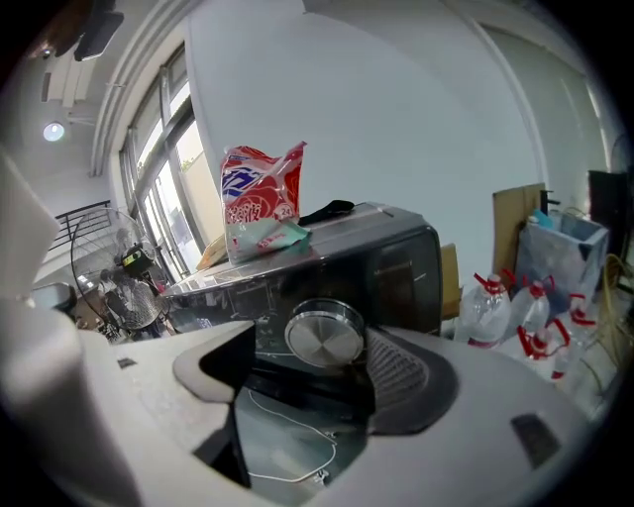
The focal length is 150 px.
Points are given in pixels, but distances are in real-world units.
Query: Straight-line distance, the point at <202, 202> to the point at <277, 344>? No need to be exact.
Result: 1918 mm
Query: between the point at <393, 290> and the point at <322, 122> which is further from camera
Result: the point at <322, 122>
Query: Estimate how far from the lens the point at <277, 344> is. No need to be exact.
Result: 142 mm
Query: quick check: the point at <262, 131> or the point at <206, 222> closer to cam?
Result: the point at <262, 131>
